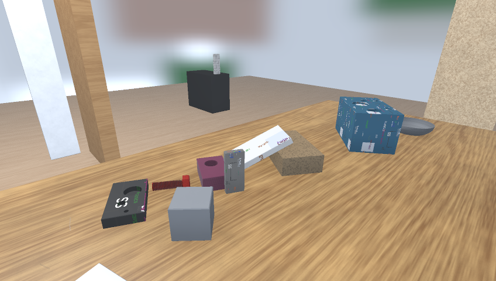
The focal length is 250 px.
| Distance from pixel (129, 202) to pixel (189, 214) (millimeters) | 97 millimetres |
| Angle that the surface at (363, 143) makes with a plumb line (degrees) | 0° |
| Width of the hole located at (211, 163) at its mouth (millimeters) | 20 millimetres |
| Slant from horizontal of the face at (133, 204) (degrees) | 0° |
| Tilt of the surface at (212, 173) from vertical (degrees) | 90° |
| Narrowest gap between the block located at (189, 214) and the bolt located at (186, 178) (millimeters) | 47 millimetres |
